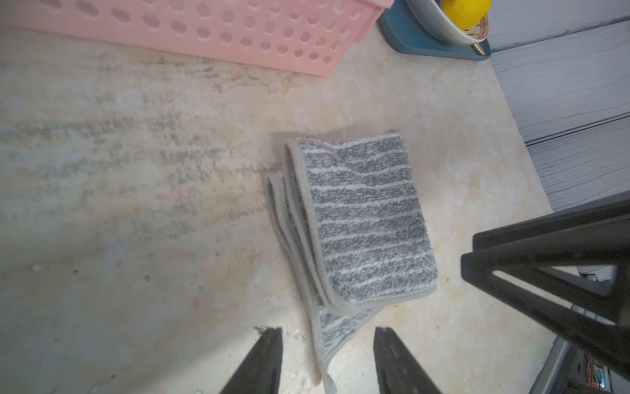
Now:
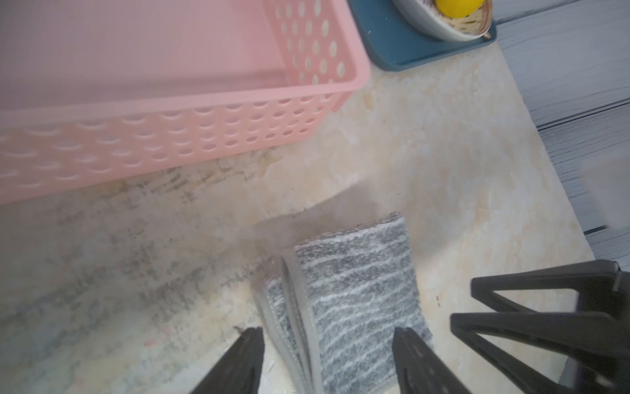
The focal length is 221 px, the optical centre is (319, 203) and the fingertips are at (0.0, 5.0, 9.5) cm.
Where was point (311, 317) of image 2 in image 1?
[310, 199]
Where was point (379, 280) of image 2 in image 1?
[377, 187]
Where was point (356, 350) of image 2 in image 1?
[353, 260]
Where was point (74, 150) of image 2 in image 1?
out of view
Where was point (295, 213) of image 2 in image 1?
[309, 134]
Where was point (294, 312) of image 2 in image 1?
[294, 191]
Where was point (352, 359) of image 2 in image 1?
[348, 267]
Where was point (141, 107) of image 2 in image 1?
out of view
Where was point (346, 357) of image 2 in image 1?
[343, 263]
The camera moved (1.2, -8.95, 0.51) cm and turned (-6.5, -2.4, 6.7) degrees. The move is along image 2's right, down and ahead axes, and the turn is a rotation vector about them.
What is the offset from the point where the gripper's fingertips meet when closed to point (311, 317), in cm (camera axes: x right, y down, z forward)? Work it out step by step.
Same point in image 1: (310, 199)
Lens distortion: small
With the camera's turn undone = (310, 199) rotated by (6.5, 2.4, -6.7) degrees = (317, 174)
Shift in y = 174 - 317 = -143 px
Pixels from centre = 174 - 203 = -29 px
Depth = (focal length * move down - pixels from centre * move ahead) / shift = (221 * (-8.95) - (-29) * 0.51) / (-143) = (-1977.95 - (-14.79)) / (-143) = -1963.16 / (-143) = 13.7 cm
Right of the camera ≈ -0.5 cm
Down from the camera ≈ 6.6 cm
From the fingertips = (right, down, depth) - fingertips = (-0.5, 6.6, 13.7) - (0.0, 5.0, 9.5) = (-0.5, 1.6, 4.2) cm
If I closed now, would that point be between the fingertips? no
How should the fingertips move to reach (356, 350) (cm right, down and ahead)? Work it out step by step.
Same point in image 1: (353, 260)
Lens distortion: small
With the camera's turn undone = (353, 260) rotated by (6.5, 2.4, -6.7) degrees = (367, 230)
Shift in y = 230 - 350 = -120 px
Pixels from centre = 230 - 203 = 27 px
Depth = (focal length * move down - pixels from centre * move ahead) / shift = (221 * (-8.95) - 27 * 0.51) / (-120) = (-1977.95 - 13.77) / (-120) = -1991.72 / (-120) = 16.6 cm
Right of the camera ≈ 2.8 cm
Down from the camera ≈ 10.3 cm
From the fingertips = (right, down, depth) - fingertips = (2.8, 10.3, 16.6) - (0.0, 5.0, 9.5) = (2.8, 5.3, 7.1) cm
If I closed now, would that point be between the fingertips? no
